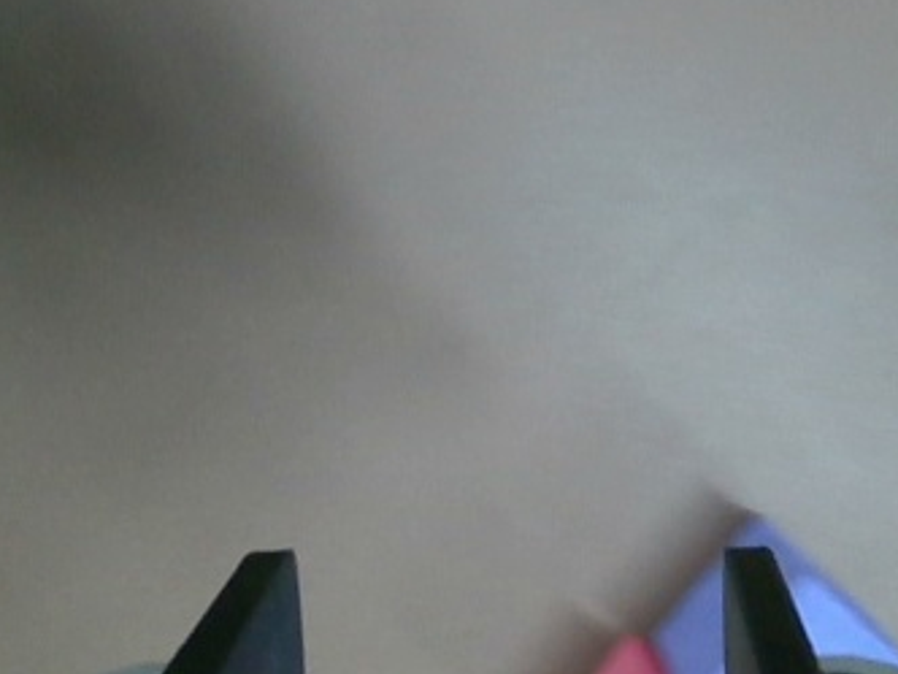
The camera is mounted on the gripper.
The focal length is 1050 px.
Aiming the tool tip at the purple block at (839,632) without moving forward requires 9.9 cm to the right and 10.4 cm down.
